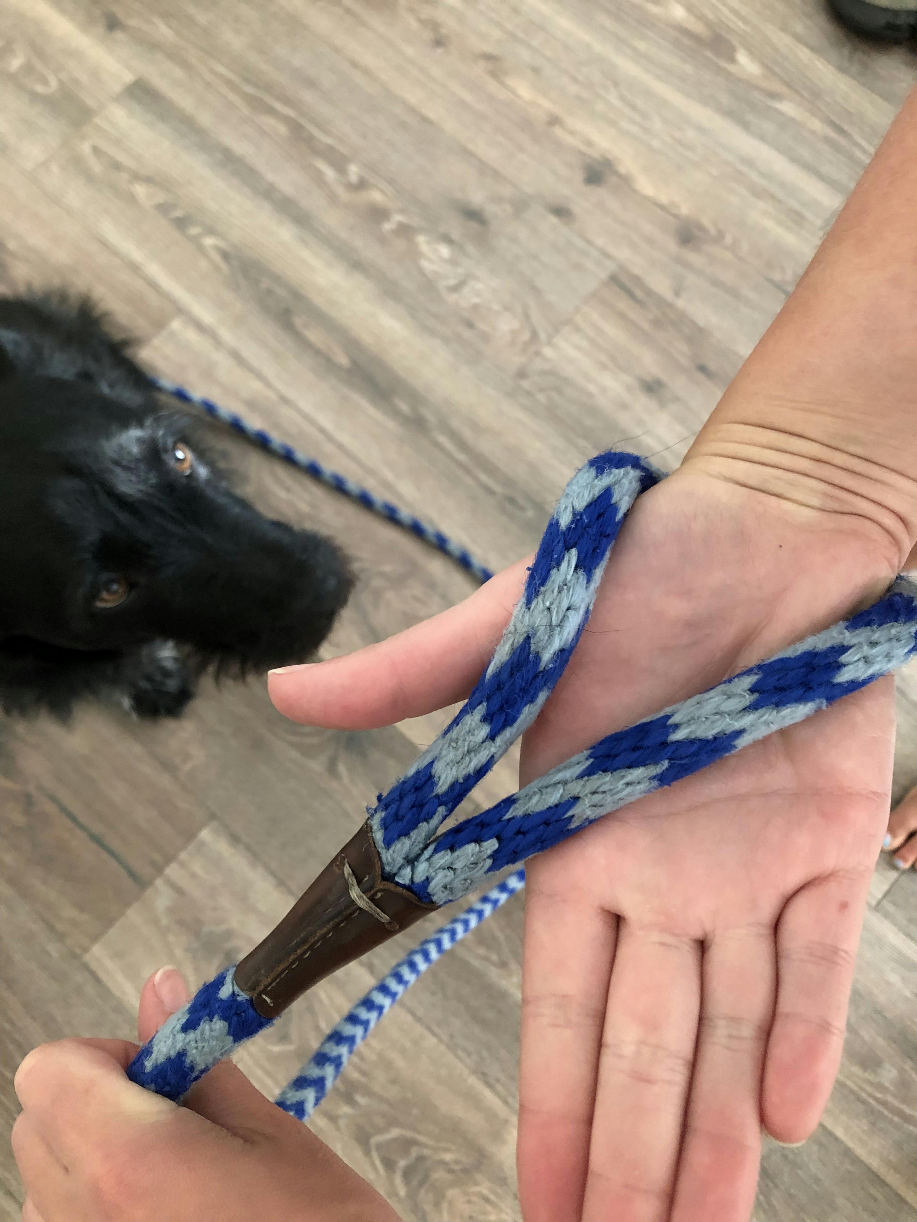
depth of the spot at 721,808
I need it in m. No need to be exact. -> 0.23 m
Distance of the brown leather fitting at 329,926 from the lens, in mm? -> 223 mm
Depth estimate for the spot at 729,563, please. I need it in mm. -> 239 mm
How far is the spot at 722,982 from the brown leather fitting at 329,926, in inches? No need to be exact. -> 3 in
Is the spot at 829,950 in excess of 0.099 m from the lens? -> Yes
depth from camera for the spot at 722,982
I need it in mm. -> 222 mm
